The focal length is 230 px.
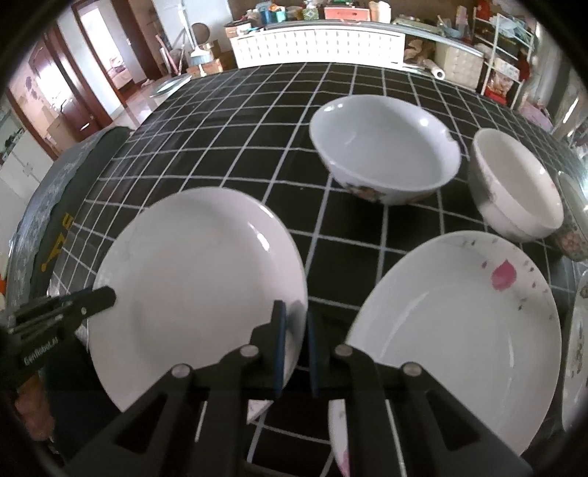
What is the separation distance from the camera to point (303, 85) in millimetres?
284

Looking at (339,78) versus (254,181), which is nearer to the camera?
(254,181)

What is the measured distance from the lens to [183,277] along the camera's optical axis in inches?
6.31

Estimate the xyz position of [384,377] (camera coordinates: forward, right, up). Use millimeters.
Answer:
(65, 32, -46)

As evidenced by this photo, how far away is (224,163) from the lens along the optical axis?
0.22 m

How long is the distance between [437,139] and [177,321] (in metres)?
0.25

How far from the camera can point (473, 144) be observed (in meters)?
0.12

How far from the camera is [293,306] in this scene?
0.12 meters

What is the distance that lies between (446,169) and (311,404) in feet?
0.59

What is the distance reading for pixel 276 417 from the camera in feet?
0.36

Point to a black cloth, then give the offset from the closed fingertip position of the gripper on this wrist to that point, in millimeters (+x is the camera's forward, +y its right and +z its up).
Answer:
[257,121], offset (118, -48, 195)

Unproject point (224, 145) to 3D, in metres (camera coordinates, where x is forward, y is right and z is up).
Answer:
(0.233, -0.082, 0.120)

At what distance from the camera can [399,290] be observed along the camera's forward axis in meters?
0.11

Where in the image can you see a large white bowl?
(382, 154)

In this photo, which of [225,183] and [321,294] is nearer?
[321,294]

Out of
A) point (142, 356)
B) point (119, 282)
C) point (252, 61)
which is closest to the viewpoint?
point (142, 356)

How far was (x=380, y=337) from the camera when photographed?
0.11 m

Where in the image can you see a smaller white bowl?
[514, 187]

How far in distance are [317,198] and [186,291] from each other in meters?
0.13

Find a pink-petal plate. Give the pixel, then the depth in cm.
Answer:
(455, 330), 11.0 cm

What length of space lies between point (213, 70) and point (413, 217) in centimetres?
178.3
